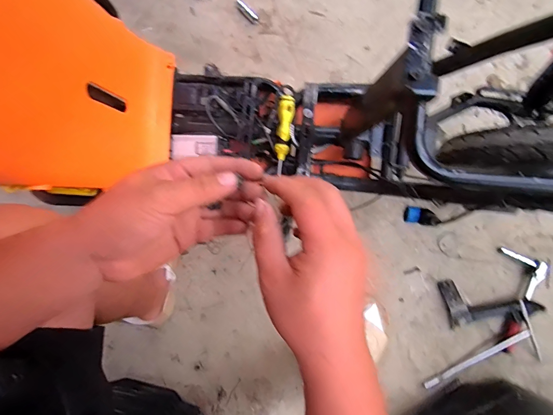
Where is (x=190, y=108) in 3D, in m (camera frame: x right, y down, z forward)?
(-0.183, -0.211, 0.679)

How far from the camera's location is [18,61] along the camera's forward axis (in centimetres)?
37.7

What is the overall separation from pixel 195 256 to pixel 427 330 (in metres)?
0.618

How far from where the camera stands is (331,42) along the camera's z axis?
97.3cm

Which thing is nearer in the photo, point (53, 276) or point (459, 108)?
point (53, 276)

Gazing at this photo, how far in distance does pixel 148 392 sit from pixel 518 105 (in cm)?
101.5

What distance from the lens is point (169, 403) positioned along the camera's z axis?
0.713m

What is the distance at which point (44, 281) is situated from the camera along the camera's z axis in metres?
0.235

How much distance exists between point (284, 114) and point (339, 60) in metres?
0.453

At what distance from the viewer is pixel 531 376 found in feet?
2.623

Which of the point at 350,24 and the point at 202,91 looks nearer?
the point at 202,91

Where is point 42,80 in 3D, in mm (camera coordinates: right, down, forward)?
(-307, -167, 416)

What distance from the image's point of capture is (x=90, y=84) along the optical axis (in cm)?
49.6

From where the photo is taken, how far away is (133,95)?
1.948 ft

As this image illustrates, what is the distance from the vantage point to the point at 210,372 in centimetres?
78.6

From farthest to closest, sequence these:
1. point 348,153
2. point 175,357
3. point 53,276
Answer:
1. point 175,357
2. point 348,153
3. point 53,276

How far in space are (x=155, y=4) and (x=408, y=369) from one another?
126.7 cm

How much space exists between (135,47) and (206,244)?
468 mm

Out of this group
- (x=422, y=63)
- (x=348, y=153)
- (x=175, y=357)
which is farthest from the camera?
(x=175, y=357)

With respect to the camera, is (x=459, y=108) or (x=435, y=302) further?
(x=435, y=302)

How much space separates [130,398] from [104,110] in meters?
0.615

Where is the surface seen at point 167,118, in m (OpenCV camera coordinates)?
(-0.228, -0.186, 0.663)

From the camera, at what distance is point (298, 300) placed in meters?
0.210
